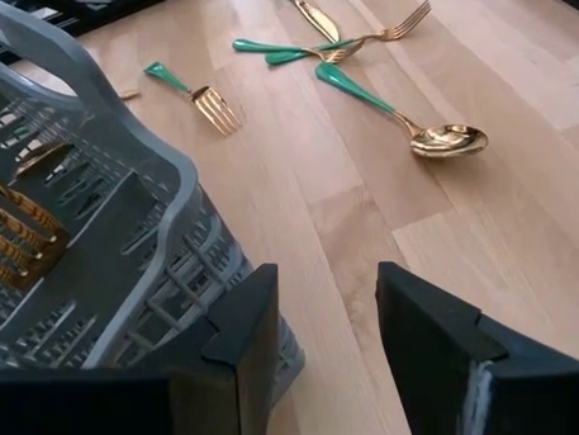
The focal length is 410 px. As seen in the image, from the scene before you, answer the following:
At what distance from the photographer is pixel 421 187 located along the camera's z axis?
0.300 meters

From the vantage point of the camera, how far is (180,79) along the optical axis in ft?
1.566

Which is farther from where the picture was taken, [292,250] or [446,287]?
[292,250]

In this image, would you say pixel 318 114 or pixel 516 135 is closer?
pixel 516 135

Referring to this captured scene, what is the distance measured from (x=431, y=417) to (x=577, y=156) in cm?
27.9

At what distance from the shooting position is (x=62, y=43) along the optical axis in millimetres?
119

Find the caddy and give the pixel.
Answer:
(74,230)

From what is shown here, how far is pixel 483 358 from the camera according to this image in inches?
2.40

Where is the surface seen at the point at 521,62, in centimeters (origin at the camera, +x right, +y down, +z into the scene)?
(19.6, -13.1, 34.8)

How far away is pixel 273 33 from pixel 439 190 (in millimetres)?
300

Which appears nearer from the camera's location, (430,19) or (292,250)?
(292,250)

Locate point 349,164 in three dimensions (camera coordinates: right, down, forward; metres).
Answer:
(0.047, -0.043, 0.332)

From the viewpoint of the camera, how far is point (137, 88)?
19.35 inches

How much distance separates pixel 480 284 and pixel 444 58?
0.227 meters

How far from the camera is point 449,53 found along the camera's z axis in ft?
1.247

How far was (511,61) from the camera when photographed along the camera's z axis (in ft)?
1.157

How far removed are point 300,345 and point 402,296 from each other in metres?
0.181

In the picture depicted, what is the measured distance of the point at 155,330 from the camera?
0.434ft
